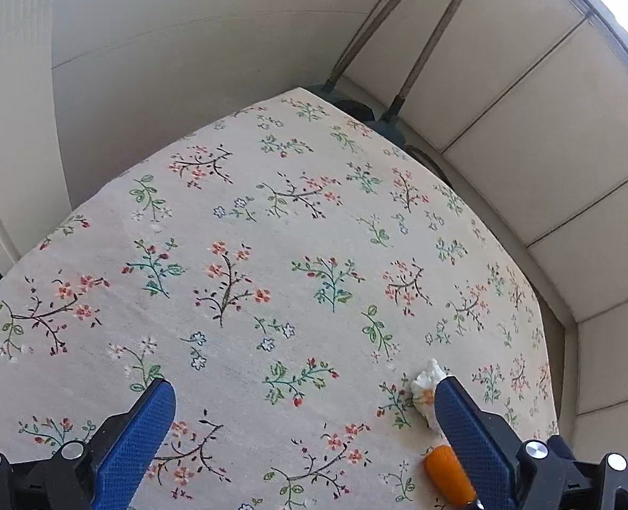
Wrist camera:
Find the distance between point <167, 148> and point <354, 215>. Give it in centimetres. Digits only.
17.7

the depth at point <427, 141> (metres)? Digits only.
0.882

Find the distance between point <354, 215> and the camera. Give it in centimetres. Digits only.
29.7

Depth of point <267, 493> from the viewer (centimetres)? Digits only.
15.9

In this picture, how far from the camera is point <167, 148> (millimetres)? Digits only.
255

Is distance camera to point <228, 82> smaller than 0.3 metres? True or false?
False.

